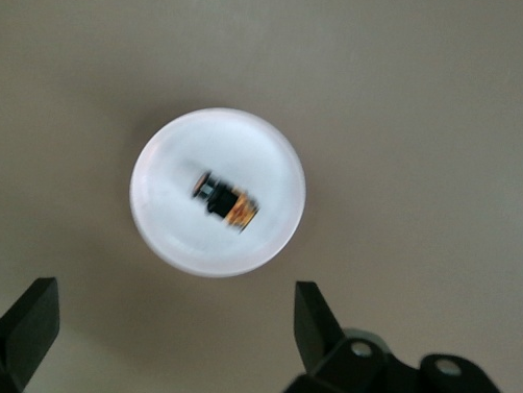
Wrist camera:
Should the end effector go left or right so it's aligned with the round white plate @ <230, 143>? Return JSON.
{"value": "right"}
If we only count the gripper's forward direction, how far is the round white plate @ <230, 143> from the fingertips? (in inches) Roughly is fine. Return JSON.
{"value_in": 11}
